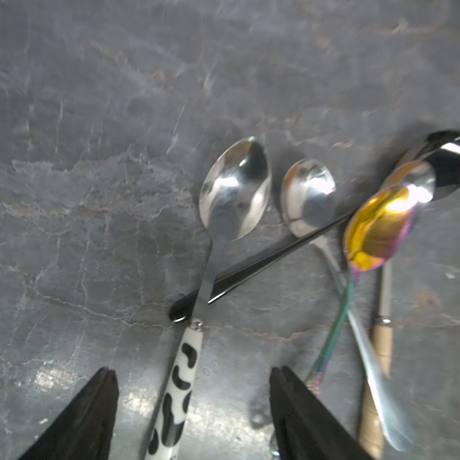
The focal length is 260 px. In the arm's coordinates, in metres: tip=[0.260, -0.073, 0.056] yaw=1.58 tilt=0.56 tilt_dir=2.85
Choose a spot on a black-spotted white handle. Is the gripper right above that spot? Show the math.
Black-spotted white handle: at (183, 379)
Going straight down, the gripper lands at: (176, 334)
Offset right in the picture ~ 0.003 m
Offset up in the picture ~ -0.018 m
Picture right, in the arm's axes = (cos(yaw), sin(yaw)) = (cos(1.58), sin(1.58)) = (-0.009, 1.000)
Picture up, in the arm's axes = (-sin(yaw), cos(yaw)) = (-1.000, -0.009)
Move = offset right * picture right + offset up * picture up = 0.003 * (-0.009, 1.000) + (-0.018) * (-1.000, -0.009) = (0.018, 0.003) m
New position = tip + move = (0.260, -0.073) + (0.018, 0.003) = (0.278, -0.070) m
Distance to move = sqrt(0.018**2 + 0.003**2) = 0.018 m
Lined up (within 0.02 m)? 0.018 < 0.02, so yes
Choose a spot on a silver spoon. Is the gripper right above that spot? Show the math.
Silver spoon: at (234, 192)
Going straight down, the gripper lands at: (176, 334)
Offset right in the picture ~ 0.033 m
Offset up in the picture ~ 0.074 m
Picture right, in the arm's axes = (cos(yaw), sin(yaw)) = (cos(1.58), sin(1.58)) = (-0.009, 1.000)
Picture up, in the arm's axes = (-sin(yaw), cos(yaw)) = (-1.000, -0.009)
Move = offset right * picture right + offset up * picture up = 0.033 * (-0.009, 1.000) + 0.074 * (-1.000, -0.009) = (-0.074, 0.032) m
New position = tip + move = (0.260, -0.073) + (-0.074, 0.032) = (0.186, -0.041) m
Distance to move = sqrt((-0.074)**2 + 0.032**2) = 0.081 m
Lined up (within 0.02 m)? 0.081 >= 0.02, so no
